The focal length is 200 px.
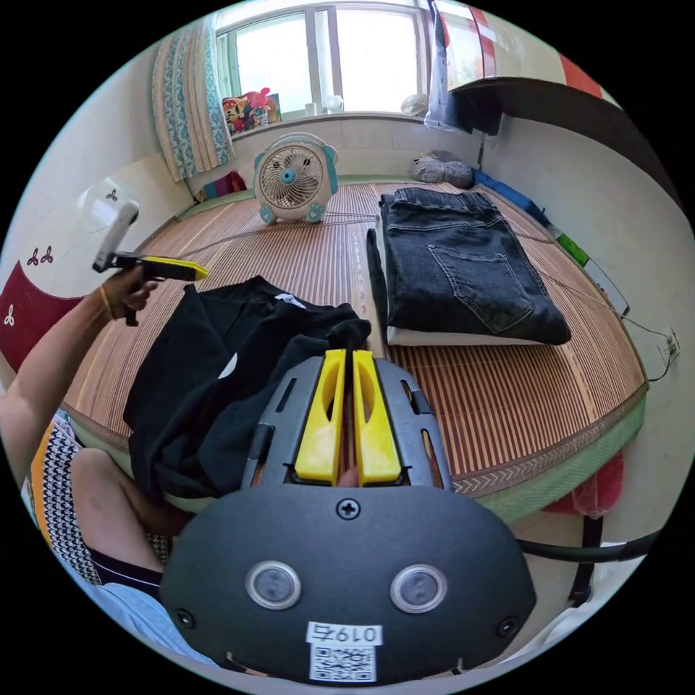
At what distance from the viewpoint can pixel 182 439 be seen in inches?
9.21

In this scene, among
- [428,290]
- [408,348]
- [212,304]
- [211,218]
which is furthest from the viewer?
[211,218]

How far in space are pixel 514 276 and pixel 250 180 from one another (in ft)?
6.089

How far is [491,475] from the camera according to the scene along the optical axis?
0.200 meters

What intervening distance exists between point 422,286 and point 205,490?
0.400 metres

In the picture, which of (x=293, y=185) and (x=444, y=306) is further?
(x=293, y=185)

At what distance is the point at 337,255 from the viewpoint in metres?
0.483

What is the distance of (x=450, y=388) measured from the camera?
277 mm

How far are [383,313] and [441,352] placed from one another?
0.118m

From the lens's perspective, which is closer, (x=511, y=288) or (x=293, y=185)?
(x=511, y=288)

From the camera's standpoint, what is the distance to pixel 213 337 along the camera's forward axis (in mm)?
343

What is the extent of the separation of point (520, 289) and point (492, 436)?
0.717ft

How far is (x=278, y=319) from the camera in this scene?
1.044ft

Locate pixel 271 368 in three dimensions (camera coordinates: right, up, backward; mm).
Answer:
(-121, -24, -299)

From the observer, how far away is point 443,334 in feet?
0.811

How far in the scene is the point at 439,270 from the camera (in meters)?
0.240

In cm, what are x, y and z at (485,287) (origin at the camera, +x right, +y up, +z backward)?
(17.8, 8.5, -22.4)

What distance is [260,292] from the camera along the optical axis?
0.409 m

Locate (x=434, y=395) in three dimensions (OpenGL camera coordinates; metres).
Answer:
(0.121, -0.061, -0.273)

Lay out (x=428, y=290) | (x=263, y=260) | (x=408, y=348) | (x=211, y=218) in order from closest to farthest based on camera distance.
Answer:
1. (x=428, y=290)
2. (x=408, y=348)
3. (x=263, y=260)
4. (x=211, y=218)

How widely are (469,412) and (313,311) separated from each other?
293 millimetres

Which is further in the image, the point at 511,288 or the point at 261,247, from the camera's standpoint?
the point at 261,247

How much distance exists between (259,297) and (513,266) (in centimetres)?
49.8
